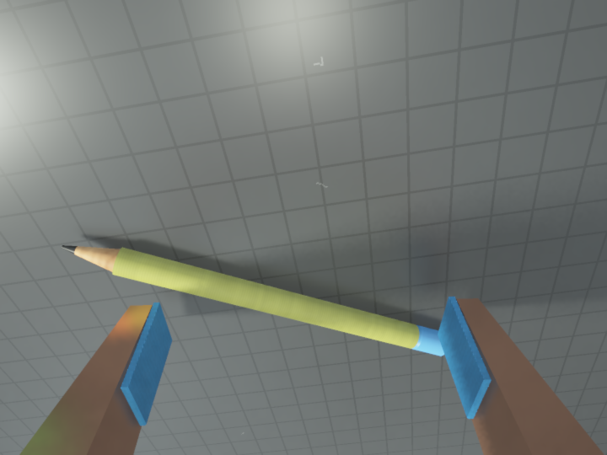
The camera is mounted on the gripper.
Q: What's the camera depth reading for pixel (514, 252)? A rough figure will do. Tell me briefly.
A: About 114 mm.
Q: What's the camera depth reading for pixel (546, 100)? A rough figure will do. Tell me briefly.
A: About 90 mm.
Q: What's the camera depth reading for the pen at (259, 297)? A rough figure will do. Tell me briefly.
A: About 113 mm.
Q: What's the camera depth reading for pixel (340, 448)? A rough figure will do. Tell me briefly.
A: About 174 mm.
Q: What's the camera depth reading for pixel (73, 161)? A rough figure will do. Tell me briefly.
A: About 96 mm.
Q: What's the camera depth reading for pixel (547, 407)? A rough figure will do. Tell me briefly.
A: About 82 mm.
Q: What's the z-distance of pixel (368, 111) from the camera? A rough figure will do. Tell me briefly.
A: It's roughly 91 mm from the lens.
